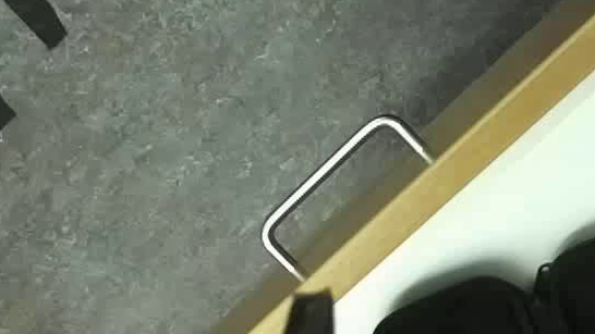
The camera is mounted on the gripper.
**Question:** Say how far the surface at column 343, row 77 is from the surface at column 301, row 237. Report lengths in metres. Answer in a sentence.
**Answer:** The distance is about 0.26 meters.

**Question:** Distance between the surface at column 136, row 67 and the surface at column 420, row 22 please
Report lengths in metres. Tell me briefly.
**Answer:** Somewhere around 0.43 meters.

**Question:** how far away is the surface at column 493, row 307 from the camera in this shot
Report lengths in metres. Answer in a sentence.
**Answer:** It's about 0.48 meters away.

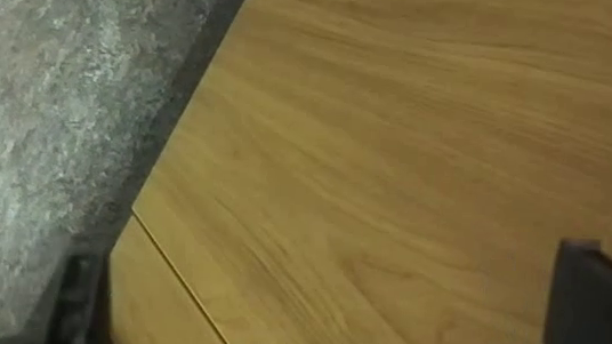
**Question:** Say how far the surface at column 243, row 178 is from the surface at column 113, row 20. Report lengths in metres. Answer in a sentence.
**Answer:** The distance is about 0.27 meters.

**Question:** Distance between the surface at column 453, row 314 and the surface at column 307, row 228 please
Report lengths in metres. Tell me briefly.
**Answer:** Somewhere around 0.14 meters.

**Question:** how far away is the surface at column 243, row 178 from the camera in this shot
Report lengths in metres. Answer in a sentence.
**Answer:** It's about 0.64 meters away.

